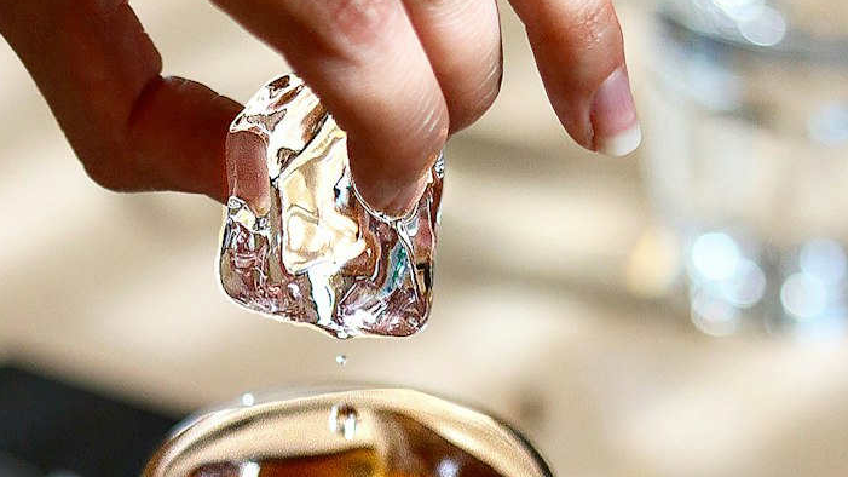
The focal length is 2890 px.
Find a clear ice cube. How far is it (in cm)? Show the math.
Position in the image: (321, 226)
Opposite edges: (240, 114), (398, 335)
Apparent span = √((398 - 240)² + (335 - 114)²) = 272 px
Physical span ≈ 4.4 cm
Distance from the camera = focal length × physical span / apparent span = 2890 × 4.4 / 272 = 46.8 cm
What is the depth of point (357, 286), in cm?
46.7
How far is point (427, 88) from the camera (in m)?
0.409
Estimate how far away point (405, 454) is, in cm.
49.2
